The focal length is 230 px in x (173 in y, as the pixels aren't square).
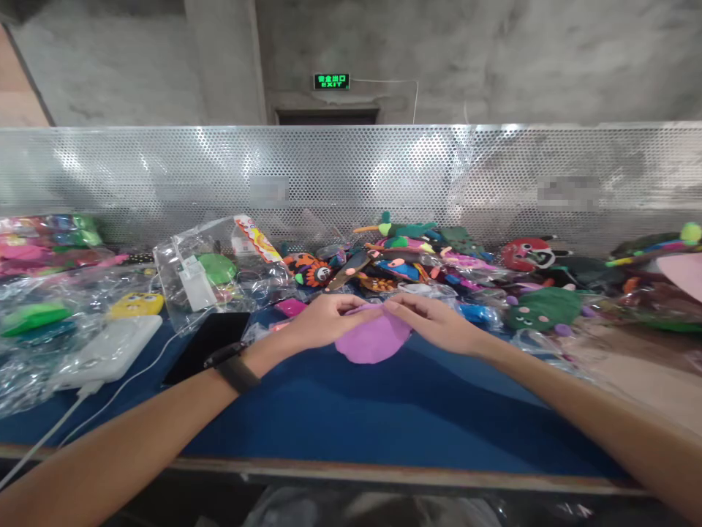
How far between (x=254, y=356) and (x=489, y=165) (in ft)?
2.485

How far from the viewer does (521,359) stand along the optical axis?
0.261m

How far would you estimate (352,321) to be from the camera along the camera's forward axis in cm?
29.7

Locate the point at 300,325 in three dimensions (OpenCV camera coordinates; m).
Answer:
(-0.061, 0.097, 0.268)

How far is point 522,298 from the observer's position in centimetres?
47.5

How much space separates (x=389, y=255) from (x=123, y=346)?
52.9 centimetres

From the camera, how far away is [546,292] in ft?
1.532

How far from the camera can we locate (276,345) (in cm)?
24.5

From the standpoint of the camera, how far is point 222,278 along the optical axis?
522 mm

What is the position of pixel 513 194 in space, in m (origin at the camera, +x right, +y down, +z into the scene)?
(0.432, -0.242, 0.664)

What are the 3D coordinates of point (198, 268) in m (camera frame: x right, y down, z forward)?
(-0.303, 0.014, 0.426)

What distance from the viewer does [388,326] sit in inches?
12.54

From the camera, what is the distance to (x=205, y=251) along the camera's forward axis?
62.0 centimetres

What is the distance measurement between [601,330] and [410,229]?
1.400 ft

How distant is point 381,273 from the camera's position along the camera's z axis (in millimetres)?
687
